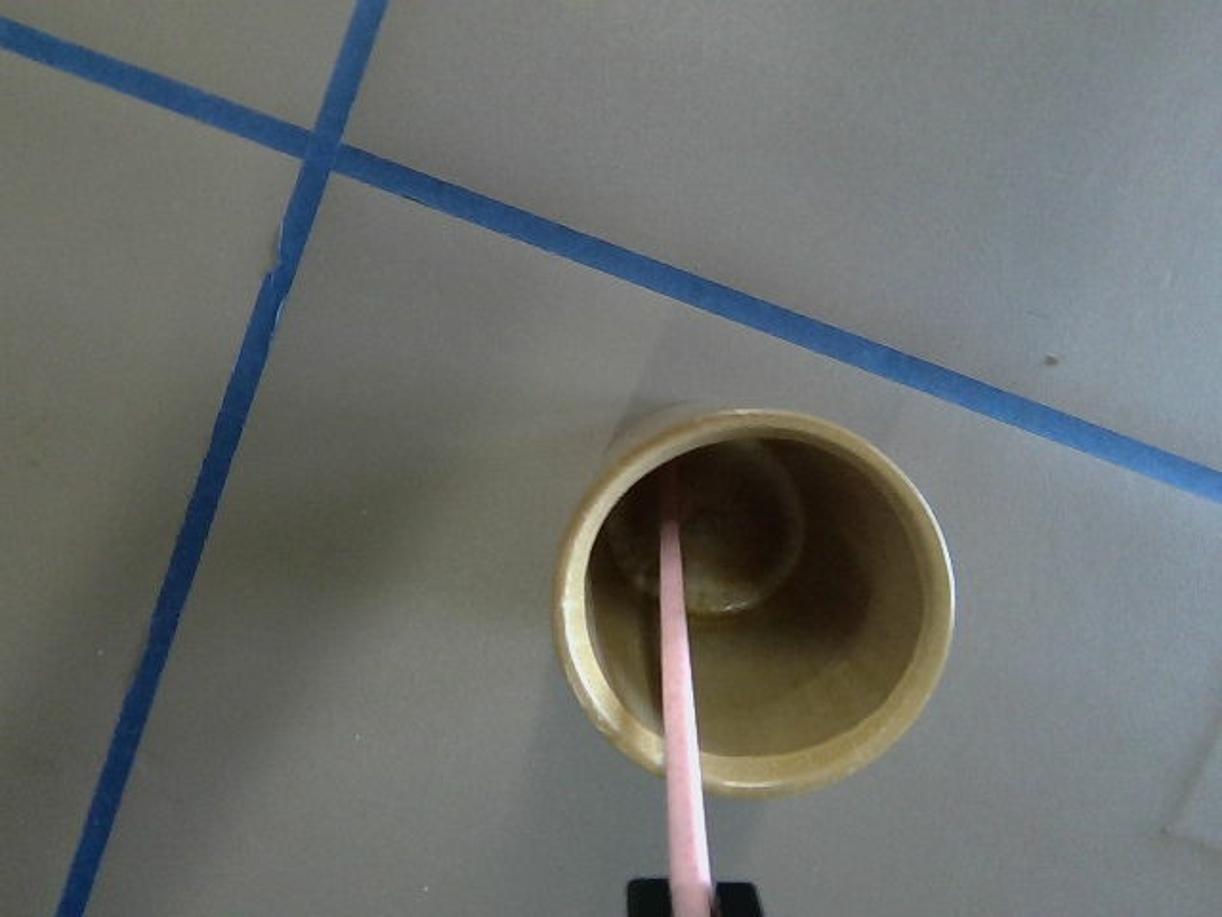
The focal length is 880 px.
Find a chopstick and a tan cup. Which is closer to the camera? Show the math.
Chopstick: pixel (673, 650), depth ≈ 20.6 cm
Tan cup: pixel (848, 640), depth ≈ 23.2 cm
Depths: 20.6 < 23.2
Answer: chopstick
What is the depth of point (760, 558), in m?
0.293
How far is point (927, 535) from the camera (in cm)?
20.1
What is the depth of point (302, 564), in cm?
31.6
